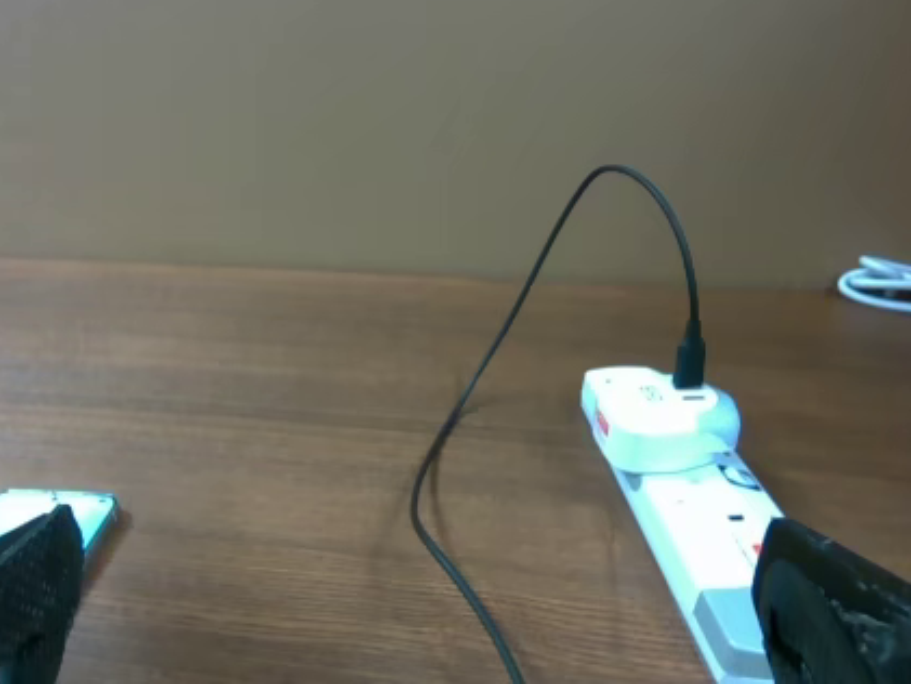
### which way does the phone need to move to get to the white adapter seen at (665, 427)? left or right? Format: JSON
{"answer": "right"}

### Does a 90 mm forward stroke of the gripper carry the fingertips past the white adapter? Format: JSON
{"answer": false}

